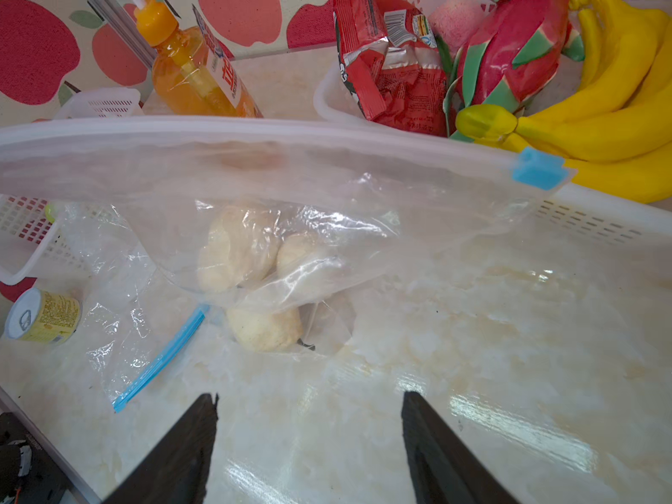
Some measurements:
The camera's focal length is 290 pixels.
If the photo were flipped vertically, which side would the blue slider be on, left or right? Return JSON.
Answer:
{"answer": "right"}
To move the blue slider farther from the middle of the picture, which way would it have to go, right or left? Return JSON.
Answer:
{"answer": "right"}
